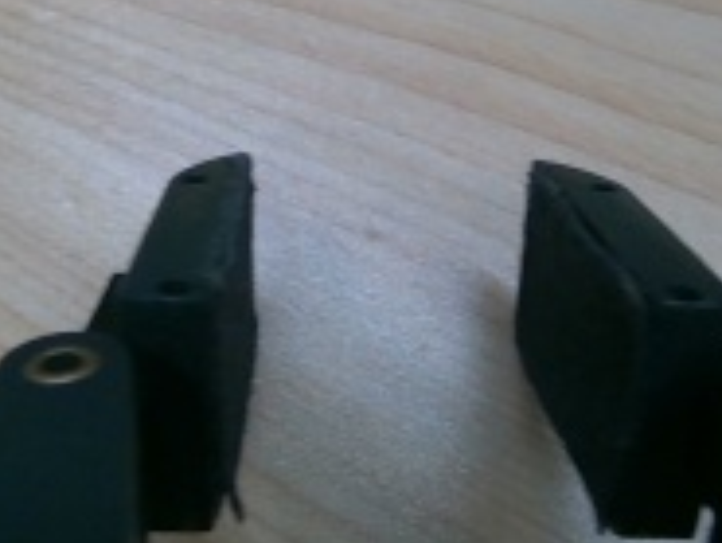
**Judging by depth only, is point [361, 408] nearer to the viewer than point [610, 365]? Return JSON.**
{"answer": false}

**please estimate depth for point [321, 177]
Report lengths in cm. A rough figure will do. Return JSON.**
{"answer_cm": 12}

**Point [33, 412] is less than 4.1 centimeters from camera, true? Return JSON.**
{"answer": false}

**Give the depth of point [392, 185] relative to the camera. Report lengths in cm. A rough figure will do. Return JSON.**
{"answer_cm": 12}

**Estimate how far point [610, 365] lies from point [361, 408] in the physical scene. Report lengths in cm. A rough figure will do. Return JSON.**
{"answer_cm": 4}

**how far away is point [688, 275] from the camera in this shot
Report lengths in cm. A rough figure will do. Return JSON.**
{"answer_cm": 7}

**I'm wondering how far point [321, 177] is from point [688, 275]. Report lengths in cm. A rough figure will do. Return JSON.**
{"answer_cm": 6}

